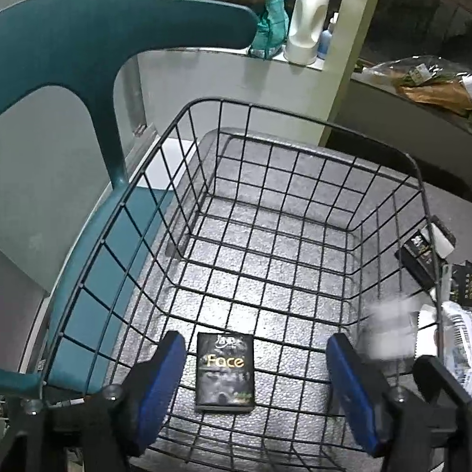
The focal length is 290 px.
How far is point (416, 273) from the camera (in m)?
0.291
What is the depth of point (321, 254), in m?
0.295
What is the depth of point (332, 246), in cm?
30.1
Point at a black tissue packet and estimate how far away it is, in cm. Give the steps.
Position in the image: (225, 371)
Opposite edges: (195, 373), (254, 373)
Apparent size = 254 - 195 = 59 px
True size ≈ 4.5 cm
Distance = focal length * true size / apparent size = 290 * 4.5 / 59 = 22.1 cm
